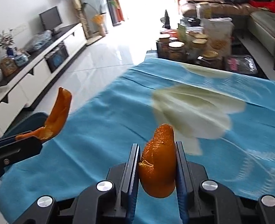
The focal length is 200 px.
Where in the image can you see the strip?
(58,115)

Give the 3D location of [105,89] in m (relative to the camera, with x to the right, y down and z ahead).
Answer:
(-0.066, -0.045, 0.400)

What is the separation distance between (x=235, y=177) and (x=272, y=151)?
6.7 centimetres

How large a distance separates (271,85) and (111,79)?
1.767 m

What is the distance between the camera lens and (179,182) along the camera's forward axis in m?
0.087

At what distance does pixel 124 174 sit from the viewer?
3.67 inches

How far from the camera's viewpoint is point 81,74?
86.82 inches

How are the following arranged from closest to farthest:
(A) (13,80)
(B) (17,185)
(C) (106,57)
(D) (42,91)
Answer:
(B) (17,185)
(A) (13,80)
(D) (42,91)
(C) (106,57)

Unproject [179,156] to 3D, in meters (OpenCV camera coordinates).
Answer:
(0.022, 0.024, 0.102)

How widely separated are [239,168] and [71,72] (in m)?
2.371

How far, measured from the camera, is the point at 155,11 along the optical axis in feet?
11.418

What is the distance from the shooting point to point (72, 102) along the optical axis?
5.882ft

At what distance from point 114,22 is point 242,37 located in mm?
2382

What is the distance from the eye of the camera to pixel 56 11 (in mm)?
2461

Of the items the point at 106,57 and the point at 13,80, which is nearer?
the point at 13,80

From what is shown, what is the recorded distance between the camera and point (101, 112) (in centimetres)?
34.8

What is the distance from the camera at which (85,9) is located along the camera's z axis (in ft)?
9.551

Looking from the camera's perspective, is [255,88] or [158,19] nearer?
[255,88]
